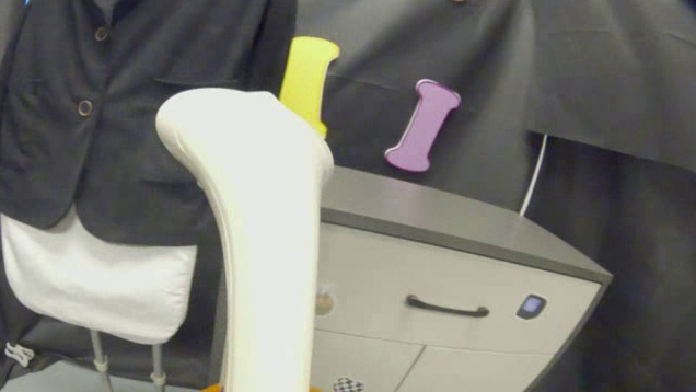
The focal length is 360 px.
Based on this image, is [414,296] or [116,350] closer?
[414,296]

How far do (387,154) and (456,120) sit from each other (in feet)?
0.82

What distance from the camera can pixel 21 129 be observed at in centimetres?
35.7

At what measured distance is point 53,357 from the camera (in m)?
0.97

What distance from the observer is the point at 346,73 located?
92.2 cm

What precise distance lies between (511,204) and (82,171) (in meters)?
1.11

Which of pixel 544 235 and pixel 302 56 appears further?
pixel 302 56

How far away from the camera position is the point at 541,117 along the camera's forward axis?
0.94 m

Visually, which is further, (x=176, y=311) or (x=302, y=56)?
(x=302, y=56)

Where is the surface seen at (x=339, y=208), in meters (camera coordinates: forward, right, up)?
(0.378, -0.008, -0.015)

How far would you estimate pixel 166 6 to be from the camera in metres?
0.38

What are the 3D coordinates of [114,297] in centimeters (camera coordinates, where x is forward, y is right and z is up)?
(40.7, -32.6, -15.5)

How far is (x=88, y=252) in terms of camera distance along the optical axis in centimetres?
39.7

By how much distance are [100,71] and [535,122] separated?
1.07 meters

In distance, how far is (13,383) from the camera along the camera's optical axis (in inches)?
28.75

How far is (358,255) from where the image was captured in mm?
387

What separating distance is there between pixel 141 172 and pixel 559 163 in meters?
1.04

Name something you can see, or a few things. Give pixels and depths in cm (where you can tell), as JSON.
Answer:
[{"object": "tall cream plastic garment steamer", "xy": [259, 287]}, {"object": "cabinet", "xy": [435, 309], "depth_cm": 40.7}, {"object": "black buttoned jacket", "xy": [139, 68], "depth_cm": 38.5}]
